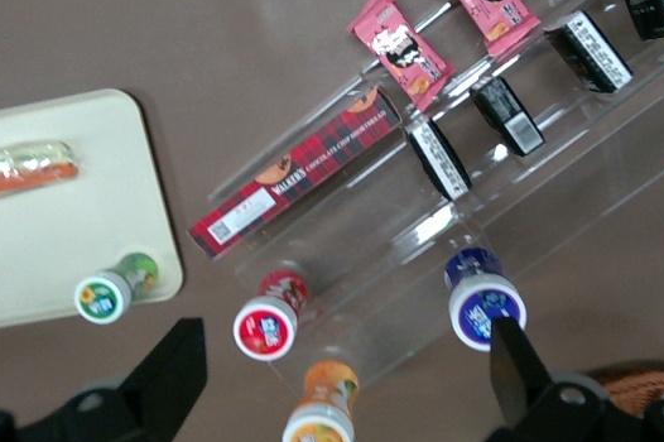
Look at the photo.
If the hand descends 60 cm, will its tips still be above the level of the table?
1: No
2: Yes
1: No
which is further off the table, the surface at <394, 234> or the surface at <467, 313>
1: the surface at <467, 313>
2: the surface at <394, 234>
1: the surface at <467, 313>
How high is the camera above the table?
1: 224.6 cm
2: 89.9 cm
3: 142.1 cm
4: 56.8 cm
4: 56.8 cm
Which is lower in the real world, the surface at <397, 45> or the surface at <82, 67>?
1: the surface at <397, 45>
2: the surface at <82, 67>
2: the surface at <82, 67>
